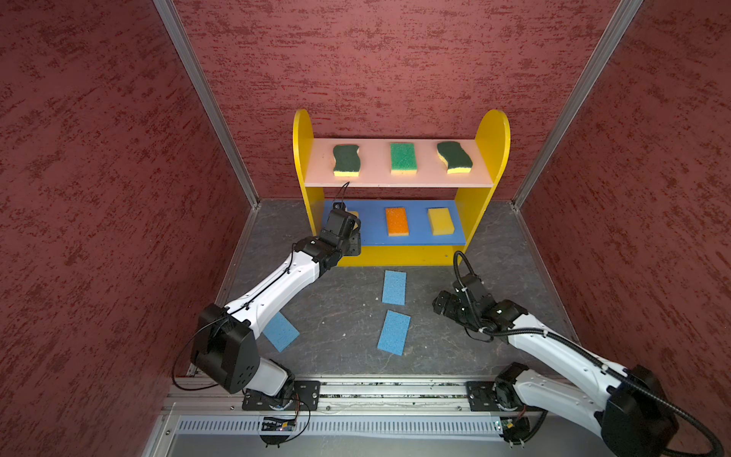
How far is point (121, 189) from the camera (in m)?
0.615
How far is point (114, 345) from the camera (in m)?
0.603
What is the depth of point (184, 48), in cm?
78.2
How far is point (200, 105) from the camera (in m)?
0.901
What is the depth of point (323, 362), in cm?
82.1
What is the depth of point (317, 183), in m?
0.700
